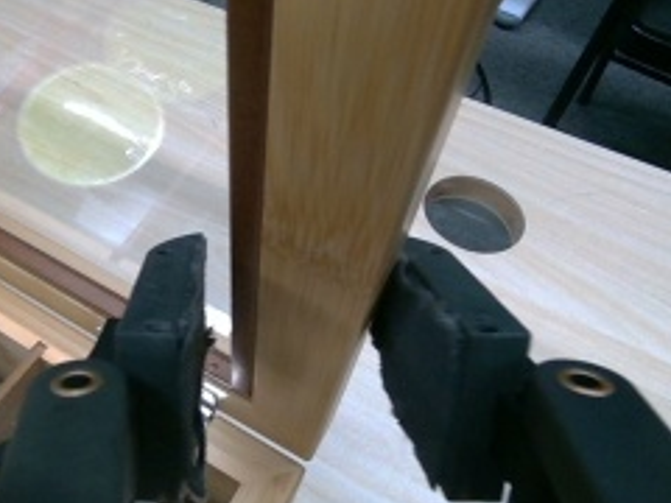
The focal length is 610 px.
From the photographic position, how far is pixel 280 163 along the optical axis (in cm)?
7.2

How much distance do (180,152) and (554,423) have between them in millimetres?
276

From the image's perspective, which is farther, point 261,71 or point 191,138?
point 191,138

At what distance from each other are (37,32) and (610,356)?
0.361 meters

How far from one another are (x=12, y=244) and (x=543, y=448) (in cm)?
15.5

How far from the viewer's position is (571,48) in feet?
5.038

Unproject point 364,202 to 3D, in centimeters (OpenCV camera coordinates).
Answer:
(0.3, -0.6, 7.3)

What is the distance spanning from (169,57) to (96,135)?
0.257 feet

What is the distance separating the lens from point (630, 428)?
6.6 cm

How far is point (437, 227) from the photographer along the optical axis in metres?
0.312

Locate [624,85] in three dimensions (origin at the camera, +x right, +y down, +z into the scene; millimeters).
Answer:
(640, -375, 1472)

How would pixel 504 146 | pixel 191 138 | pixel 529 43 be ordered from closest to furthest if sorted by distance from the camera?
pixel 191 138 < pixel 504 146 < pixel 529 43

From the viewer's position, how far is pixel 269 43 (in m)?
0.061

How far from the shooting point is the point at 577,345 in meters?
0.281

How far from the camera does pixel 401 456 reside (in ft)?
0.780

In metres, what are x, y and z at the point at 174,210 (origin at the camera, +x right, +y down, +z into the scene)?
(-0.079, -0.020, 0.289)

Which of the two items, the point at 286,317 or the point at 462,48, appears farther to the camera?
the point at 286,317

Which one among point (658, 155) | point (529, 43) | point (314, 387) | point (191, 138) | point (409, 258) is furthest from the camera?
point (529, 43)

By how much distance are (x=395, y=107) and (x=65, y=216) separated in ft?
0.834

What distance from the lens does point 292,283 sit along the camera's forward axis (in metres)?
0.089

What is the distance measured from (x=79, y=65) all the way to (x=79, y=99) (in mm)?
31

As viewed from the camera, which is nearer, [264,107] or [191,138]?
[264,107]

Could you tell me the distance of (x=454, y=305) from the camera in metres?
0.080
